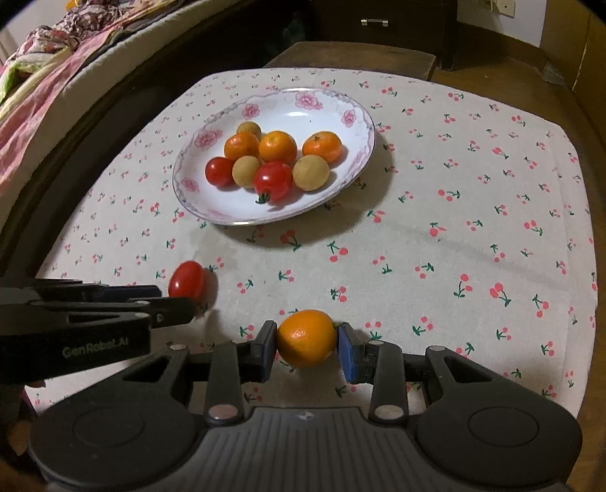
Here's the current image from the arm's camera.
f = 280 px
Judging from the image, how far is point (529, 133) from point (204, 360), in cm?
36

Judging from the image, how far is point (467, 204) from point (258, 205), in cm?
17

Judging from the image, how far is point (210, 87) from point (433, 231), in cm?
41

How far from the camera would you say point (210, 87) is, in cm?
38

What is the distance between the camera and point (258, 205), in cm?
23

Relative to point (228, 396), how far back does point (529, 133) sit, in cm?
15

does point (467, 204) exceed 44 centimetres in distance from the camera
no

Give me the range from the camera to point (204, 360). (Unit: cm)
9

